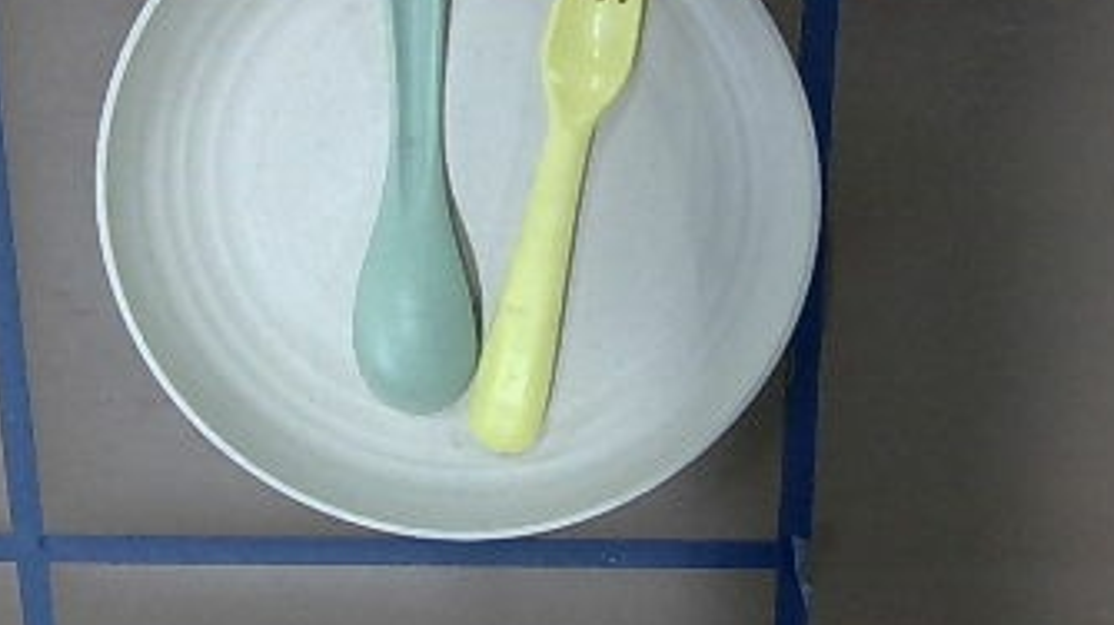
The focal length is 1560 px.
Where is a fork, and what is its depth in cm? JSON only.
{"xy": [593, 34], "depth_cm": 42.5}
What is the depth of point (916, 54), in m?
0.435
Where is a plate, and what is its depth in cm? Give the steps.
Location: (244, 118)
Edges: (98, 187), (816, 187)
Apparent size = 816 - 98 = 718 px
Physical size ~ 20.0 cm
Depth = focal length * physical size / apparent size = 1560 * 20.0 / 718 = 43.5 cm
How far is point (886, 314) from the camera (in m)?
0.457
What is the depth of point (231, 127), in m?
0.447
